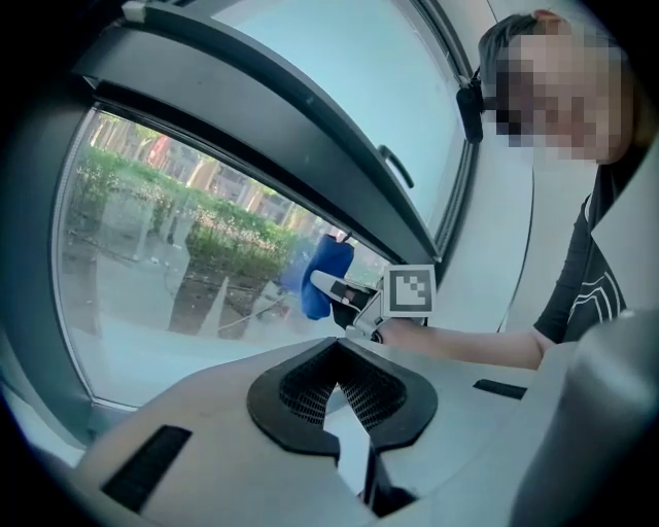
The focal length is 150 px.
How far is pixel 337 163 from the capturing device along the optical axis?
18.6 cm

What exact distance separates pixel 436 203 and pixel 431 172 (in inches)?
4.93

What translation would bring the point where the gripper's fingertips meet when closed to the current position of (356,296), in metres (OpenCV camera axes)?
(0.025, -0.007, 0.094)

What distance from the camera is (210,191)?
17.6 cm

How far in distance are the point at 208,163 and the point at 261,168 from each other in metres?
0.081

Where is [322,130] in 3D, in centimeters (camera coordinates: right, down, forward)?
(-1.2, -16.2, 15.7)

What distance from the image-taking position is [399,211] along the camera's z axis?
0.977 feet

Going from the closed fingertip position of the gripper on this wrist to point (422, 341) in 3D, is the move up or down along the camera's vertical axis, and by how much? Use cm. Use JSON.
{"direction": "down", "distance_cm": 4.7}

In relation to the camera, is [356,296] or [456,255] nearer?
[356,296]

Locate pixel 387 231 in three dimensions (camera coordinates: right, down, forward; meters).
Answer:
(0.111, -0.063, 0.299)

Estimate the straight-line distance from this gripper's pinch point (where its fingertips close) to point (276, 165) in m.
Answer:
0.189

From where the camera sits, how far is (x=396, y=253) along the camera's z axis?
14.05 inches

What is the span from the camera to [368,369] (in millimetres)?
73

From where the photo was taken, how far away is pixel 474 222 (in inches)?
19.48

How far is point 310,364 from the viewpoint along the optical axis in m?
0.077

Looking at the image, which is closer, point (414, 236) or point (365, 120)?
point (365, 120)

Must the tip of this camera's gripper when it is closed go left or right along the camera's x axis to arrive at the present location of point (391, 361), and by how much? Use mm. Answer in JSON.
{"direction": "right", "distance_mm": 24}

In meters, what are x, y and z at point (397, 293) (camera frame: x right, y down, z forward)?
(0.078, 0.037, 0.174)

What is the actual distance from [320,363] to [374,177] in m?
0.254

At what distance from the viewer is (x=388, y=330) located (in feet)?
0.597

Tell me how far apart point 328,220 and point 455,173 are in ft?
2.106

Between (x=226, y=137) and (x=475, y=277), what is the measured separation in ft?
2.436

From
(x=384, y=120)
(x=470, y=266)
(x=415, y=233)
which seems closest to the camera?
(x=384, y=120)

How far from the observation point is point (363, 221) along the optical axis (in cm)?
25.1

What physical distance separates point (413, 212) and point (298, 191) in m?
0.238

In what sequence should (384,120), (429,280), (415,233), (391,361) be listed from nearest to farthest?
1. (391,361)
2. (429,280)
3. (384,120)
4. (415,233)

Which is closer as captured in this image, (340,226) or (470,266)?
(340,226)
